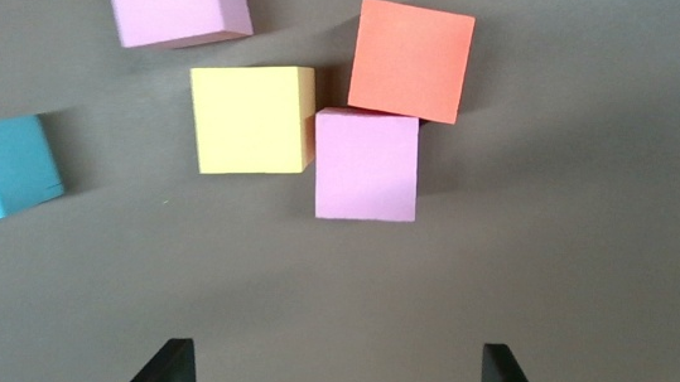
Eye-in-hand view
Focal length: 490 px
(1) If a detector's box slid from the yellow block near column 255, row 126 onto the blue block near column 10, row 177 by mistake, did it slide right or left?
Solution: left
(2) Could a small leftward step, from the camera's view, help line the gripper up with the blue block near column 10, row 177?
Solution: yes
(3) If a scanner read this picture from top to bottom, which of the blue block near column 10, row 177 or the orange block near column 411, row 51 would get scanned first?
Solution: the orange block
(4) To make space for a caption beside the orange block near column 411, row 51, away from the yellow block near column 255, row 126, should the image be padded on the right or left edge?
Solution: right
